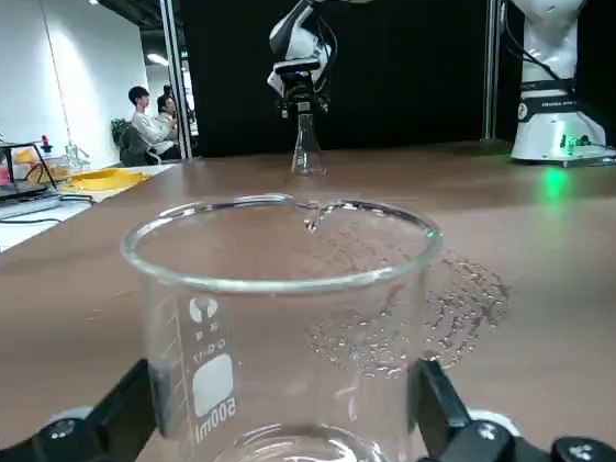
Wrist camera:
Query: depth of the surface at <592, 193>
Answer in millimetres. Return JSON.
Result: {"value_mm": 658}
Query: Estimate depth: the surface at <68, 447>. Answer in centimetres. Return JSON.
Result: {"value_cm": 9.1}
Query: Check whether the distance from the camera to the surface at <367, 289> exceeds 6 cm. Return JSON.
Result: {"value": true}
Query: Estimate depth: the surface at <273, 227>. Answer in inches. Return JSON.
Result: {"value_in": 7.6}
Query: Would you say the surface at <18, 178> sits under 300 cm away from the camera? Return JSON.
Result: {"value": true}
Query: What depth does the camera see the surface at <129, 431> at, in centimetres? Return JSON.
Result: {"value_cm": 11.6}
